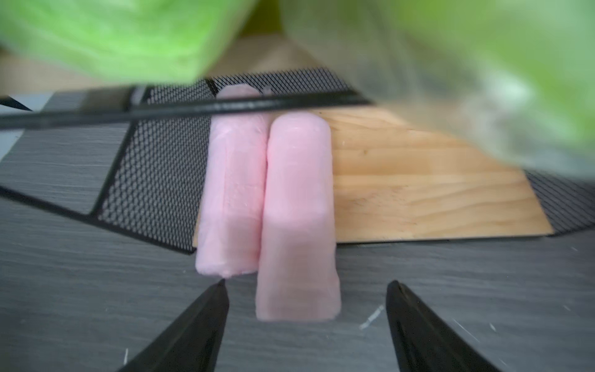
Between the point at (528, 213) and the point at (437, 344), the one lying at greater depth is the point at (528, 213).
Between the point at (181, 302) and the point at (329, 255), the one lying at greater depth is the point at (181, 302).
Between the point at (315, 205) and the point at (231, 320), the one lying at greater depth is the point at (231, 320).
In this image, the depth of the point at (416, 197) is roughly 173mm.
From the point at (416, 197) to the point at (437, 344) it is 123mm.
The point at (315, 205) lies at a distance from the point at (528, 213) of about 172mm.
